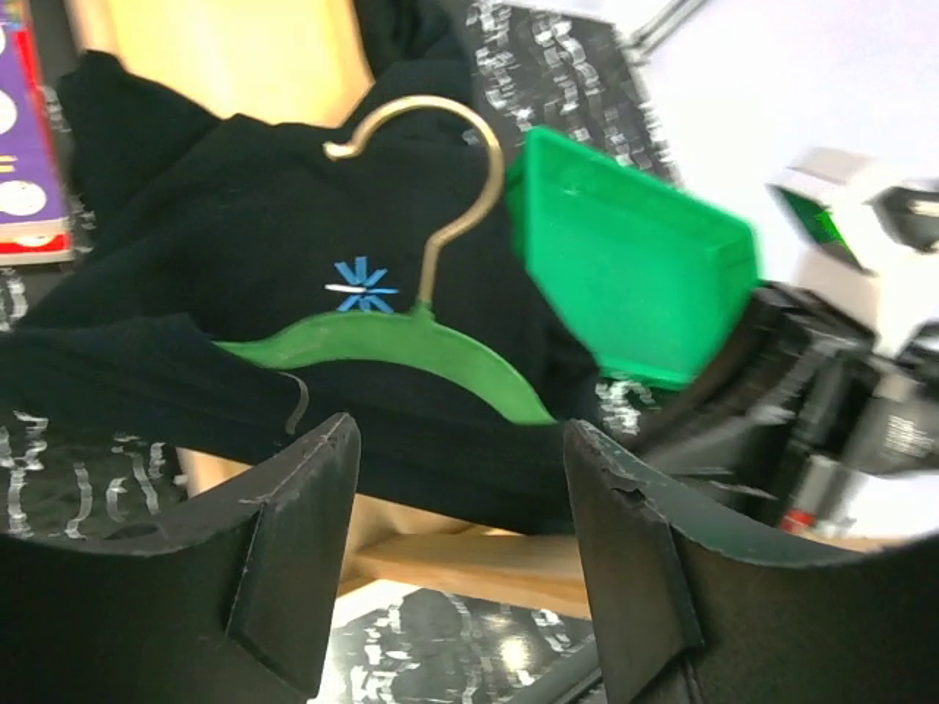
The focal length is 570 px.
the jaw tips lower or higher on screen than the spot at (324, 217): lower
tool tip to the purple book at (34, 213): 0.36 m
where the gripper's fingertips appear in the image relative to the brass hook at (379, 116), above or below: below
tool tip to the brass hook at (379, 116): 0.39 m
